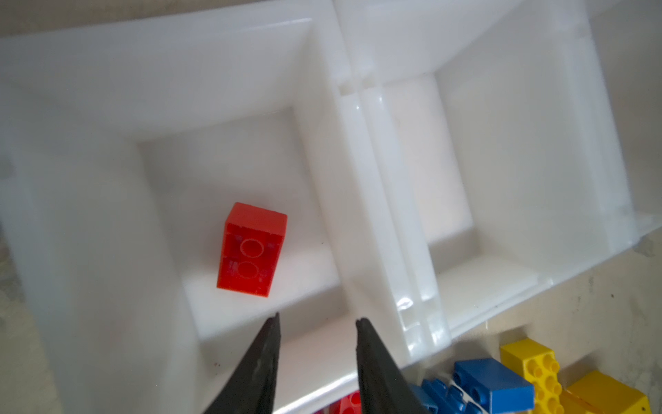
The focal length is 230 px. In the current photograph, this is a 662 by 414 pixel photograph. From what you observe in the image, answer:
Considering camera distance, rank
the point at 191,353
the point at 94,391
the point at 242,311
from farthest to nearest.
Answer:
the point at 242,311
the point at 191,353
the point at 94,391

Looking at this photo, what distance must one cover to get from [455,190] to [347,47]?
0.483 feet

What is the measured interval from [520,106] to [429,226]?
0.298 feet

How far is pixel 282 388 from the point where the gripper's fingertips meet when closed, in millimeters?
54

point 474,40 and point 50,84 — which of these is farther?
point 474,40

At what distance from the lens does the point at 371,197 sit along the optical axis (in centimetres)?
9.3

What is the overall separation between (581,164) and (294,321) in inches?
7.31

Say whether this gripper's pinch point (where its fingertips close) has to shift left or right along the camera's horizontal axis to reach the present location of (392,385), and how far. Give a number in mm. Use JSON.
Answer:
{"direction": "right", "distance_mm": 20}

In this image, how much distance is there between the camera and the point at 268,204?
0.158 meters

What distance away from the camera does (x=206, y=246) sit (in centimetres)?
14.9

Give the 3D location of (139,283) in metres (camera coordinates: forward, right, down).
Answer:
(0.104, -0.081, 0.035)

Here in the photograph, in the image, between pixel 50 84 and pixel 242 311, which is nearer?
pixel 50 84

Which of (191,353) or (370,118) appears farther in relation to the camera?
(191,353)

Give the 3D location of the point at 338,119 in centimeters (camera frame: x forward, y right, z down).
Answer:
(9.3, 0.7, -3.0)

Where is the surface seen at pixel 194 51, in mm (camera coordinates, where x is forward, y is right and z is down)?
(86, -47, -52)

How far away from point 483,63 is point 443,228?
0.111m

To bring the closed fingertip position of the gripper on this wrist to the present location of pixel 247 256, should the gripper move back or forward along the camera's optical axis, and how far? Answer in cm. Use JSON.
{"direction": "forward", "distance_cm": 3.9}

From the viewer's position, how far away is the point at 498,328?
0.200 meters

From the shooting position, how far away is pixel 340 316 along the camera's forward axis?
16.6 centimetres

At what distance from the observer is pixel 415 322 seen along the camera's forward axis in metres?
0.094

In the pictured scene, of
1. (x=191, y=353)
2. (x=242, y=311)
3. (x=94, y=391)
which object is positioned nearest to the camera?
(x=94, y=391)

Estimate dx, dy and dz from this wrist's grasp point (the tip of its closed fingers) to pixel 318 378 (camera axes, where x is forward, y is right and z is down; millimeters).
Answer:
(29, 0, 38)

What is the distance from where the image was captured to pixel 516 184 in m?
0.155

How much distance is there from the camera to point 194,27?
81 mm

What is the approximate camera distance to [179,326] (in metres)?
0.127

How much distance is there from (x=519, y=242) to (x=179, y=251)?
0.230m

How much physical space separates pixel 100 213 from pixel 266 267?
0.256ft
